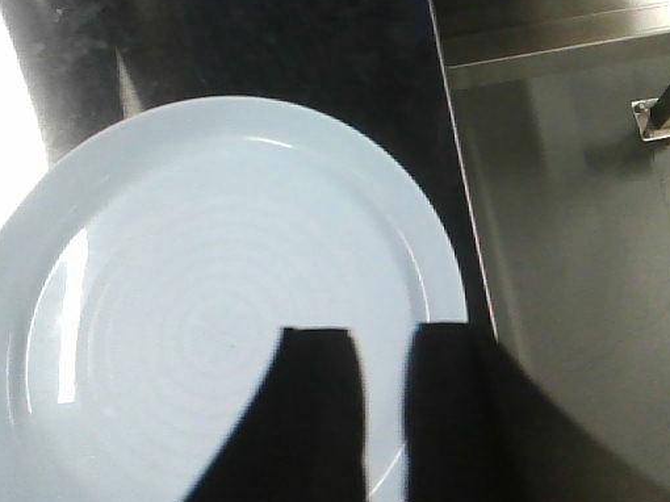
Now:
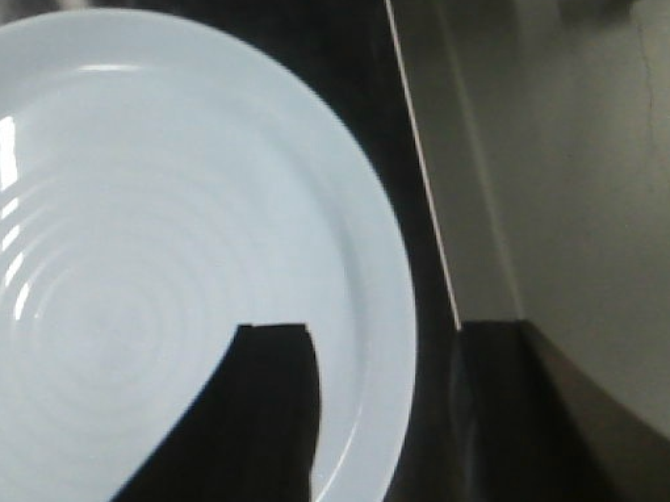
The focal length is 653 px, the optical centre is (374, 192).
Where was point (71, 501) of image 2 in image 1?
[176, 469]
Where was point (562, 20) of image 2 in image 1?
[588, 165]
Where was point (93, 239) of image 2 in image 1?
[216, 263]
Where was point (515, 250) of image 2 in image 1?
[541, 381]
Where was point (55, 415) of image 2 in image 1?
[171, 398]
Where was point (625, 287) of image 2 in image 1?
[652, 428]
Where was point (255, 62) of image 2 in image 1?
[353, 137]
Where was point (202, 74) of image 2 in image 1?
[311, 146]
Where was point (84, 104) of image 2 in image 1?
[221, 164]
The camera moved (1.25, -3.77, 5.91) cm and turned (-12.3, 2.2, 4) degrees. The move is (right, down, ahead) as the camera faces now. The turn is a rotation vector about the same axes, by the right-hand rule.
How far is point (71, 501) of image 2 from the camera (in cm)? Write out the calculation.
Same point in image 1: (176, 469)
Lens distortion: small
Corrected for the turn = (176, 469) rotated by (12.3, -2.2, -4) degrees = (176, 330)
Disparity in y = 330 - 501 = -171 px
Pixels from centre = 330 - 192 = 138 px
Depth = (focal length * move down - pixels from centre * move ahead) / disparity = (653 * (-3.77) - 138 * 5.91) / (-171) = (-2461.81 - 815.58) / (-171) = -3277.39 / (-171) = 19.2 cm
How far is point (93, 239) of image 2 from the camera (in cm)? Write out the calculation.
Same point in image 1: (216, 263)
Lens distortion: small
Corrected for the turn = (216, 263) rotated by (12.3, -2.2, -4) degrees = (190, 134)
Disparity in y = 134 - 239 = -105 px
Pixels from centre = 134 - 192 = -58 px
Depth = (focal length * move down - pixels from centre * move ahead) / disparity = (653 * (-3.77) - (-58) * 5.91) / (-105) = (-2461.81 - (-342.78)) / (-105) = -2119.03 / (-105) = 20.2 cm
